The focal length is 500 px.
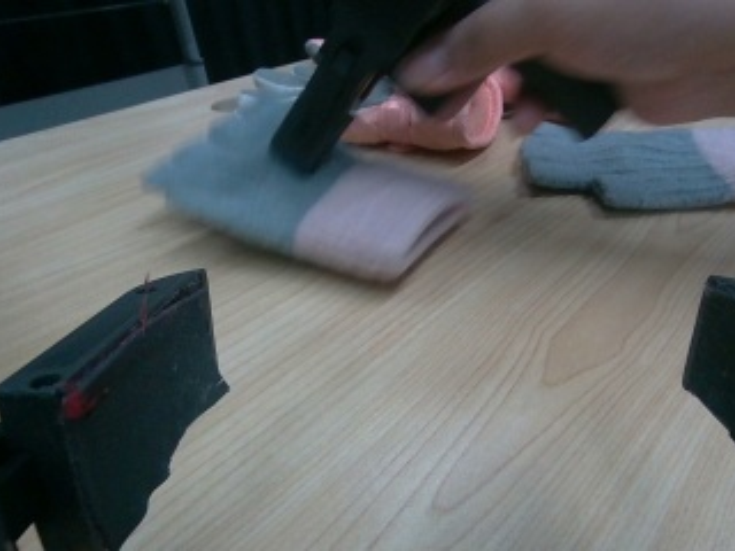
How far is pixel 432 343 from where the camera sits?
0.187 metres

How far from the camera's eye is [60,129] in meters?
0.450

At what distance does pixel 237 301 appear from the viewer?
0.723ft

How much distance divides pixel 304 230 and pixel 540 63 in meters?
0.119

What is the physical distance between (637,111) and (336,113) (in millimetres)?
122

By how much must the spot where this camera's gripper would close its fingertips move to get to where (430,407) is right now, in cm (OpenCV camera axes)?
(0.3, 3.6, 5.0)

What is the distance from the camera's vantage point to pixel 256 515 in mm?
139

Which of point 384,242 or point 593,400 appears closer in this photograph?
point 593,400

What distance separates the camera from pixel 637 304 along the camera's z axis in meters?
0.192

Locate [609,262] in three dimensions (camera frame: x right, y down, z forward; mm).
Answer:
(109, -6, 217)

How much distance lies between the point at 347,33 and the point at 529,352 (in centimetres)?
13.6

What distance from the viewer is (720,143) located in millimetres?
280

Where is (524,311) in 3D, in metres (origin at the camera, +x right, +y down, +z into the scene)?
(0.063, 0.014, 0.196)

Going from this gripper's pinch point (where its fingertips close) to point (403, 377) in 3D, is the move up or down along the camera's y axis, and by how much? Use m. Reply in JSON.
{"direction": "down", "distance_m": 0.028}

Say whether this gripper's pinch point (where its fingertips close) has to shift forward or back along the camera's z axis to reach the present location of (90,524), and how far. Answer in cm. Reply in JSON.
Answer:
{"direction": "back", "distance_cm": 5.0}

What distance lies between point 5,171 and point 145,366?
39.0cm

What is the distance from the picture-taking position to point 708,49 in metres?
0.157

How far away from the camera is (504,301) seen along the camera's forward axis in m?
0.203

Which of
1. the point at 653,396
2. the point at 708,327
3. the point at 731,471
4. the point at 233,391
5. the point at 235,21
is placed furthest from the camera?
the point at 235,21

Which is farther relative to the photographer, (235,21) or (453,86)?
(235,21)

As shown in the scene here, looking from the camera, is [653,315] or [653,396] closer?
[653,396]

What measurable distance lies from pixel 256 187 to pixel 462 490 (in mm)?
166

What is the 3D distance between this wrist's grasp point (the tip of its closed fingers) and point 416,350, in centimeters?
7.5

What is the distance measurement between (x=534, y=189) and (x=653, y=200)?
0.063 m

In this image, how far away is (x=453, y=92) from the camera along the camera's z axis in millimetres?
201

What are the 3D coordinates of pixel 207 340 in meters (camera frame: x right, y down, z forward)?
(-0.028, 0.012, 0.090)

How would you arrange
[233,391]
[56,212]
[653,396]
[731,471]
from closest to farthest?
1. [731,471]
2. [653,396]
3. [233,391]
4. [56,212]
